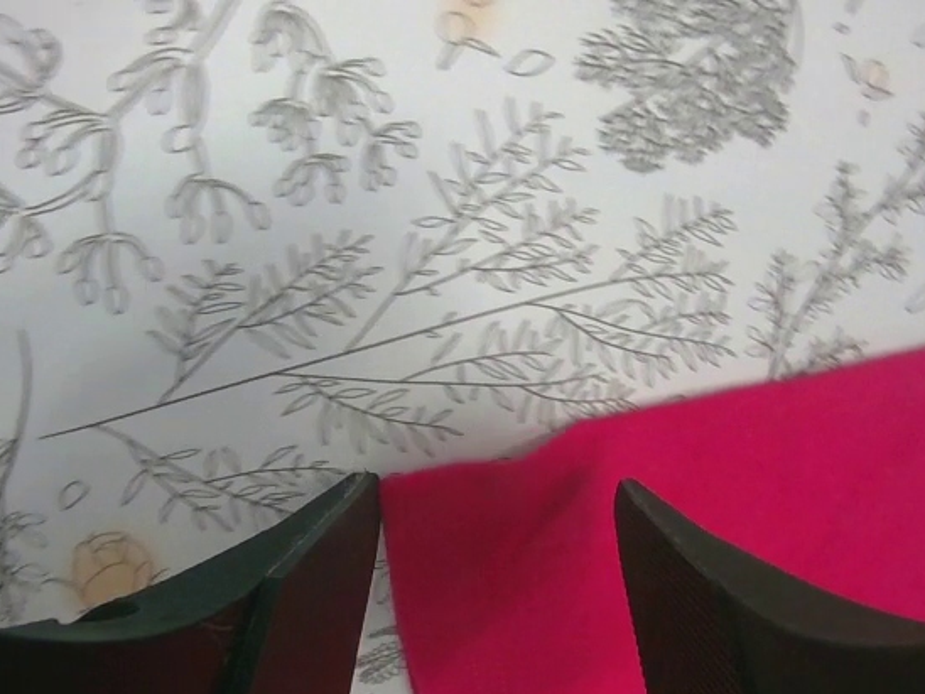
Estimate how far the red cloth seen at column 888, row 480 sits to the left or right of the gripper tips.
right 11 cm
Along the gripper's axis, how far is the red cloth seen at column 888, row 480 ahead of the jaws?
2 cm
